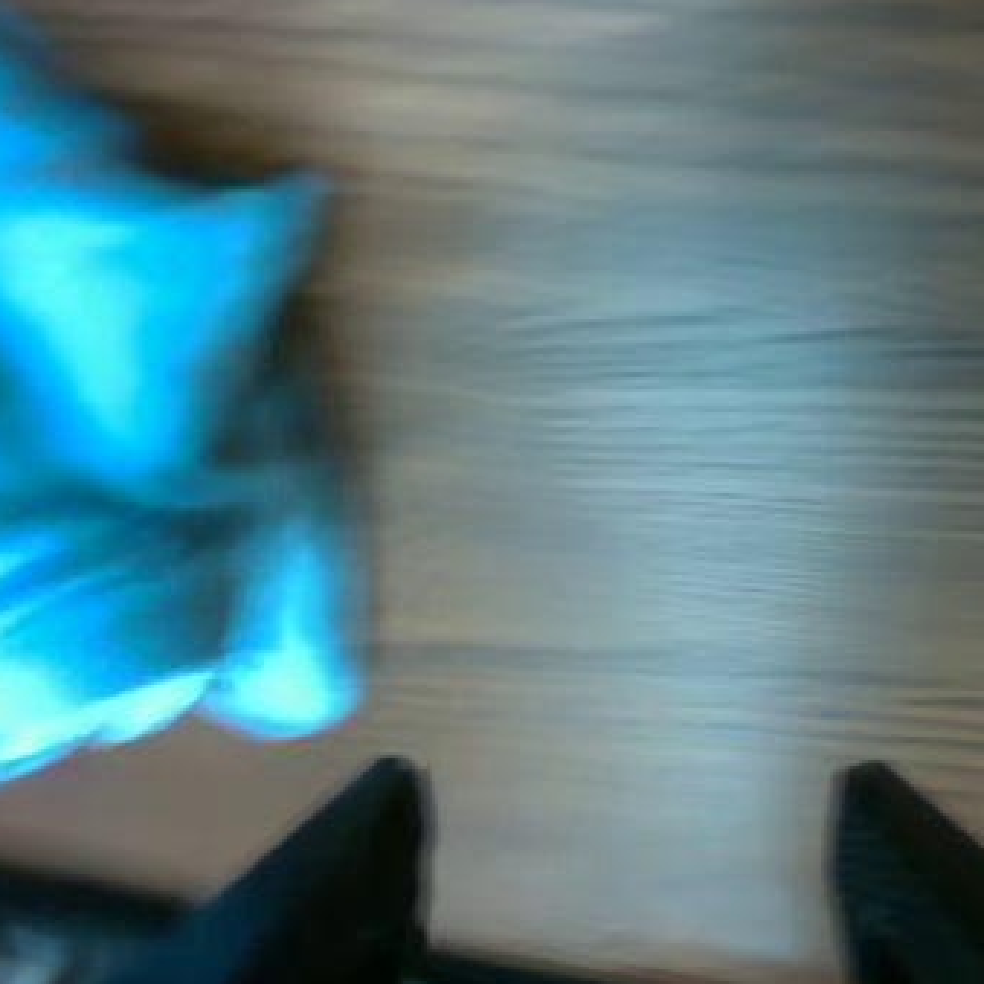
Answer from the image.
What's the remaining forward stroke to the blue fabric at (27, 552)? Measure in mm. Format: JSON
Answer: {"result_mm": 70}
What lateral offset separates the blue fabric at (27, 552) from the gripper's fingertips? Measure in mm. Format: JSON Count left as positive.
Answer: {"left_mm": 106}
